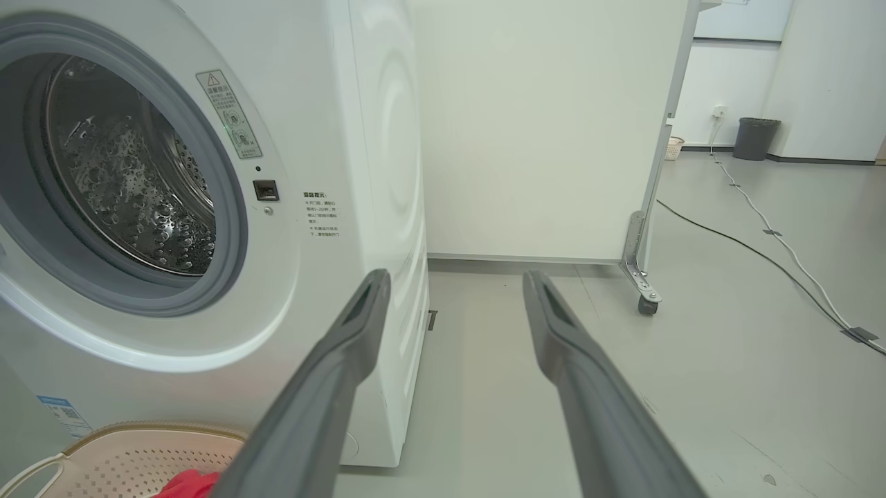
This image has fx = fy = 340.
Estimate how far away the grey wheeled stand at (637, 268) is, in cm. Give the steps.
True span ~ 25.3 cm
Edge pixels: (629, 223), (646, 314)
Span in pixels = sqrt((646 - 629)**2 + (314 - 223)**2) = 93 px
Depth = focal length * true span / span in pixels = 340 * 25.3 / 93 = 92.5 cm
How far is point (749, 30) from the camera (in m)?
2.298
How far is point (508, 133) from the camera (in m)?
0.852
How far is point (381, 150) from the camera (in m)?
0.385
